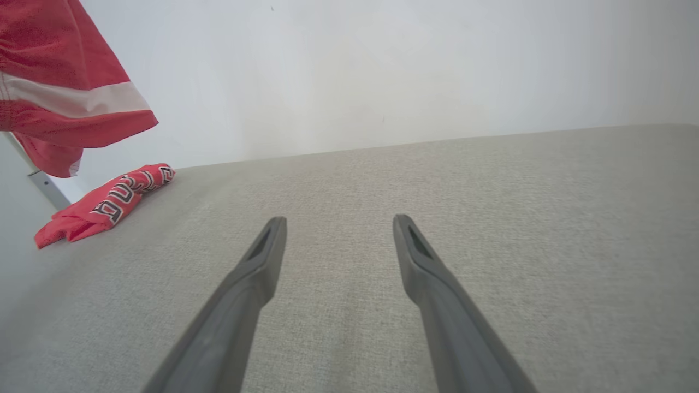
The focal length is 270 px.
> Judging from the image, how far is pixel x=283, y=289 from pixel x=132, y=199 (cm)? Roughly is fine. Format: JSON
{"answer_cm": 36}
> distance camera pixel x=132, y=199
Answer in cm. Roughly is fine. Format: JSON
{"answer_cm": 42}
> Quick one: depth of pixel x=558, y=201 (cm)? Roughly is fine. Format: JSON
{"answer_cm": 24}
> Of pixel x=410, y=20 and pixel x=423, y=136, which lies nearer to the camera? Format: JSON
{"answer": "pixel x=410, y=20"}
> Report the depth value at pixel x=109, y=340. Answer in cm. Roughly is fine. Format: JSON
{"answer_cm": 22}
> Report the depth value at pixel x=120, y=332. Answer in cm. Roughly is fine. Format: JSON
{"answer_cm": 22}
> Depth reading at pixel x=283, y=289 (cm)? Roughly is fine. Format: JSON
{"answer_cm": 22}
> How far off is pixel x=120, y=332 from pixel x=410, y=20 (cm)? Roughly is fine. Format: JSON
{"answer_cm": 61}
